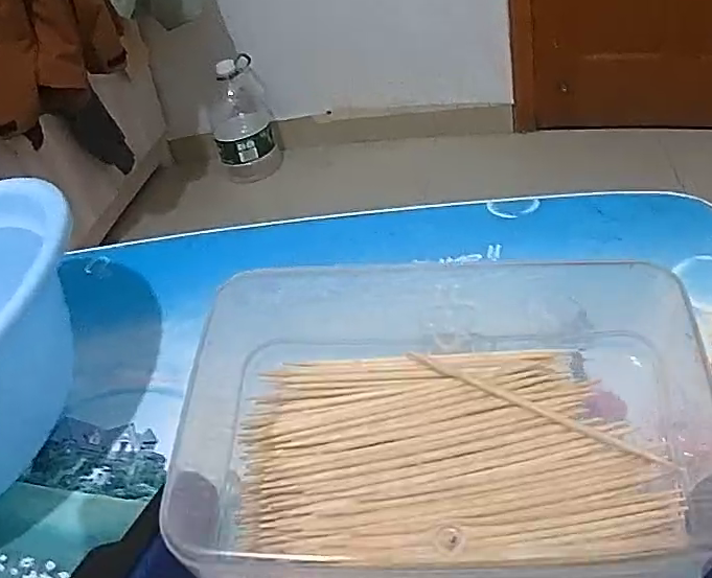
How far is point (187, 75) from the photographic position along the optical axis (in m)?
1.707

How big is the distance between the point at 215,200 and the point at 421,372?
62.81 inches

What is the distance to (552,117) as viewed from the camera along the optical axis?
5.206ft

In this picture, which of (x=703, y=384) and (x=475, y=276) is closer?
(x=703, y=384)

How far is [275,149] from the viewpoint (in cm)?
169.3

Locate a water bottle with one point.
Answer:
(240, 125)

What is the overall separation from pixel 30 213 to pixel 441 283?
0.325 meters

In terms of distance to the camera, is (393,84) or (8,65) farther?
(393,84)

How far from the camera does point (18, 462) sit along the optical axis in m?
0.289

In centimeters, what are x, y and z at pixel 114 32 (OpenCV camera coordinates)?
(-50.3, -51.0, 115.9)

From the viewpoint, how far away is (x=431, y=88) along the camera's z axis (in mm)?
1627

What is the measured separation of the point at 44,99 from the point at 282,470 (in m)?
1.207

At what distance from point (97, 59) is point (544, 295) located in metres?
1.271

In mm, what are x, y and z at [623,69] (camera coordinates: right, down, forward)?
(664, -565, 1455)

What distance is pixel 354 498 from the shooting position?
11.0cm

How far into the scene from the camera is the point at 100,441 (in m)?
0.319

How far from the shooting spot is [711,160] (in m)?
1.395
